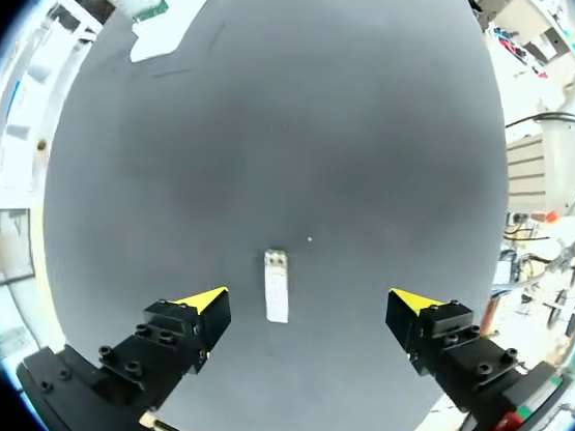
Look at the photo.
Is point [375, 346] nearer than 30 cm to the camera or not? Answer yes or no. Yes.
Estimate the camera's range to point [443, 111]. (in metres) 0.139
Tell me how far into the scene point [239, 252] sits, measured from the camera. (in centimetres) 15.7
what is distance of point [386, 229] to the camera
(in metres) 0.146
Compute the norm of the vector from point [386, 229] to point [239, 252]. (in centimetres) 10.9
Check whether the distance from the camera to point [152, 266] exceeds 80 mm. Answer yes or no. Yes.
